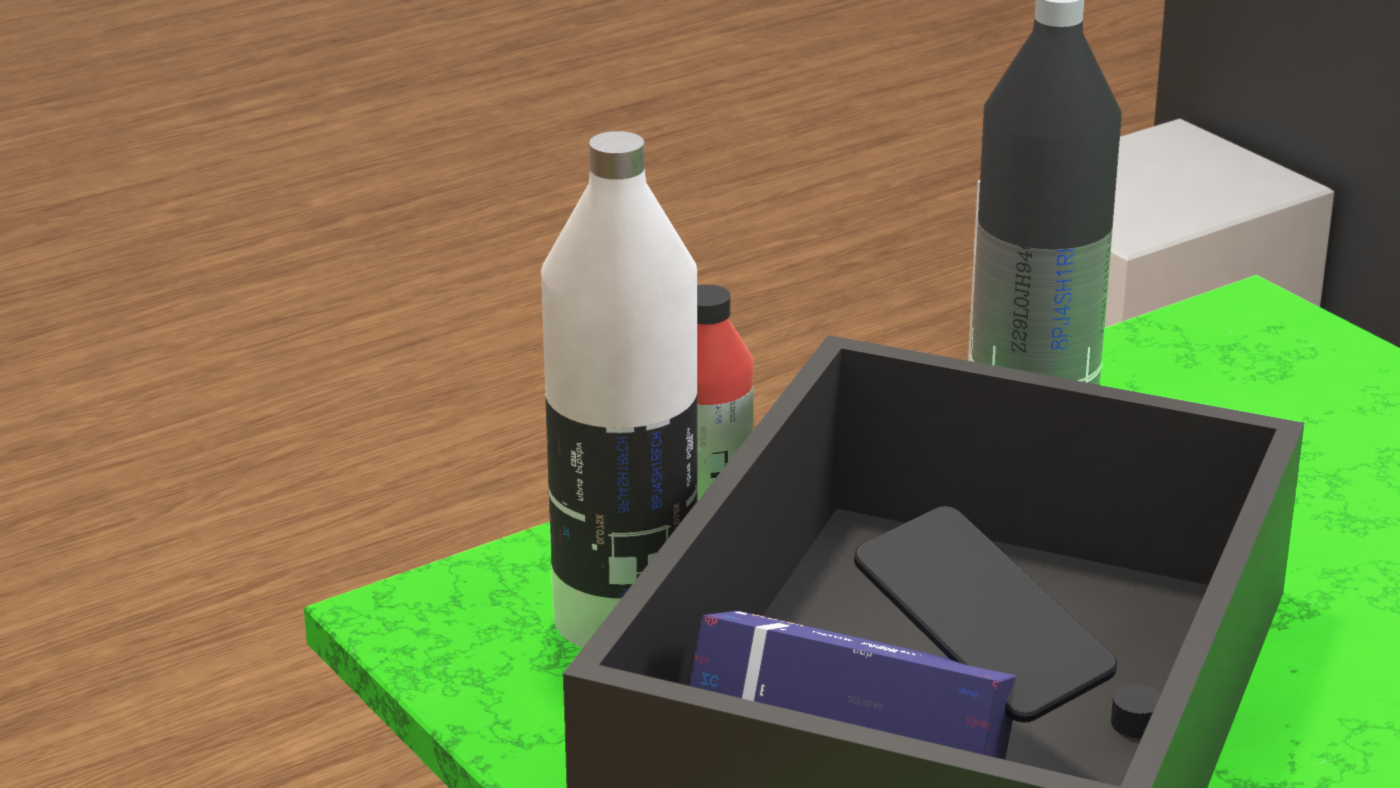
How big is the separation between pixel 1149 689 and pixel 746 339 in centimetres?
177.4

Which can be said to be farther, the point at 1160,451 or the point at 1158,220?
the point at 1158,220

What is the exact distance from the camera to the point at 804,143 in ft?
12.413

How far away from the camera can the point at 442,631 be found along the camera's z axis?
5.257 ft

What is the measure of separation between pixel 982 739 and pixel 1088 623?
0.816ft

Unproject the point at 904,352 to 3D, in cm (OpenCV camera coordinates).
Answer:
(12.7, -2.6, 165.8)

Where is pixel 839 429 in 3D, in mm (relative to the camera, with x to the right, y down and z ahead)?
(89, 23, 1691)

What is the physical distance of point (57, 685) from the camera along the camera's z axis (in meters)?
2.622

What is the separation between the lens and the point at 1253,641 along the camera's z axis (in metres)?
1.540

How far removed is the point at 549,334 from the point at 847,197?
7.058 feet

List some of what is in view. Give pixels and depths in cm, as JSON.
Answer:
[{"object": "bottle", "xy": [1047, 205], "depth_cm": 169.2}, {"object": "cap", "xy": [1133, 709], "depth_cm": 149.7}]

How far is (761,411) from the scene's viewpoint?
122.15 inches

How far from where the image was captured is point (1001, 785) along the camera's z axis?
1281 millimetres

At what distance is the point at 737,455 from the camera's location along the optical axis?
1.547 meters

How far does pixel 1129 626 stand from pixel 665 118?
2.347 m

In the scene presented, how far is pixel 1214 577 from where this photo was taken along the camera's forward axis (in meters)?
1.432

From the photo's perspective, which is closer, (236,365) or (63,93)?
(236,365)
